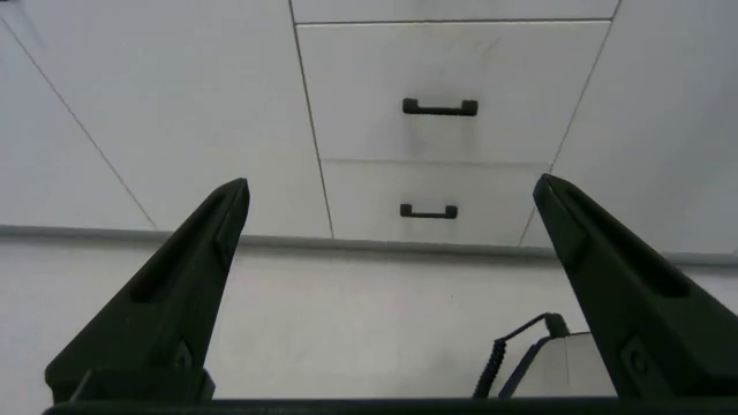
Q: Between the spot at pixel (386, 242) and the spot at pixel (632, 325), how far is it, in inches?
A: Looks like 29.0 in.
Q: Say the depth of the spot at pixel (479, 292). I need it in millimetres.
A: Depth: 791 mm.
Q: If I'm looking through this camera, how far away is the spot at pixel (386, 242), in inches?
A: Maybe 32.4 in.
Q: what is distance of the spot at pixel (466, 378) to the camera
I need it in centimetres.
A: 68.1 cm, roughly.
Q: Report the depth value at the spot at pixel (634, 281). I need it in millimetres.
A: The spot at pixel (634, 281) sits about 86 mm away.
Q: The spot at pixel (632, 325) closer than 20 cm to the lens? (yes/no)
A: Yes.
